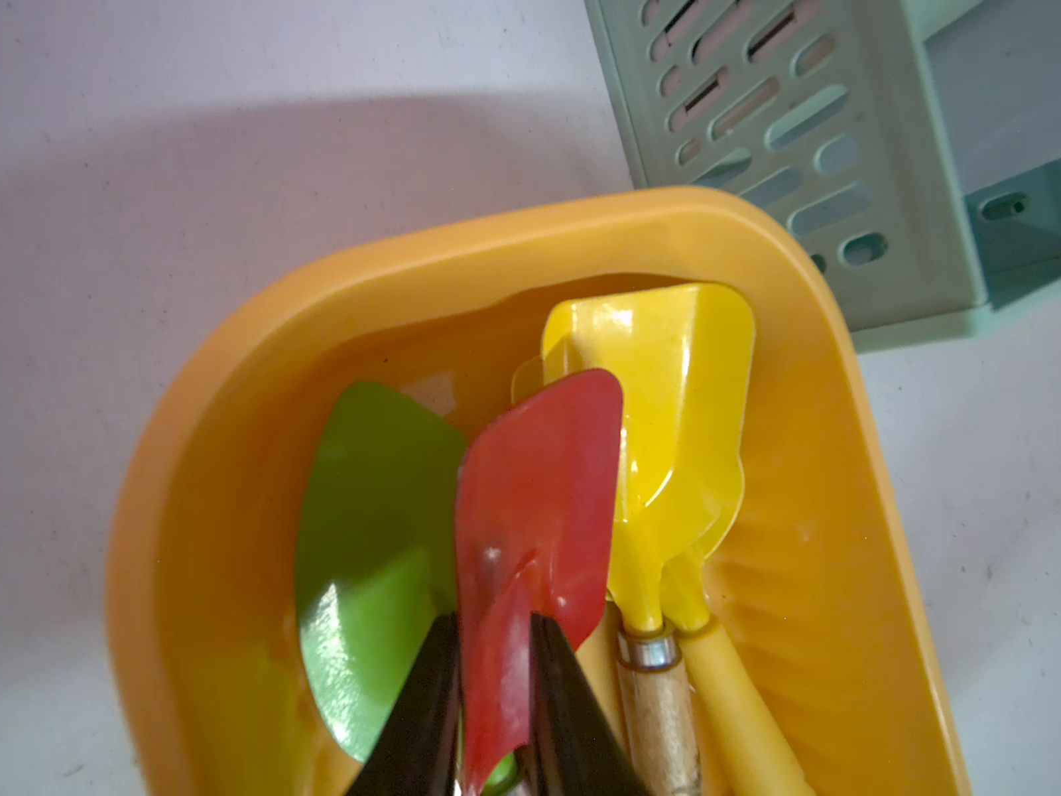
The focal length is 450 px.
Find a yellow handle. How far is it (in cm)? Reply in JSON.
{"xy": [762, 764], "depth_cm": 14.0}
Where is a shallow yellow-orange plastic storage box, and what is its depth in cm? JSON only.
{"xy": [196, 684], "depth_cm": 6.7}
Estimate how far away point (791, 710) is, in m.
0.158
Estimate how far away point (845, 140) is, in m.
0.114
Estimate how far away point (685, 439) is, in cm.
12.1
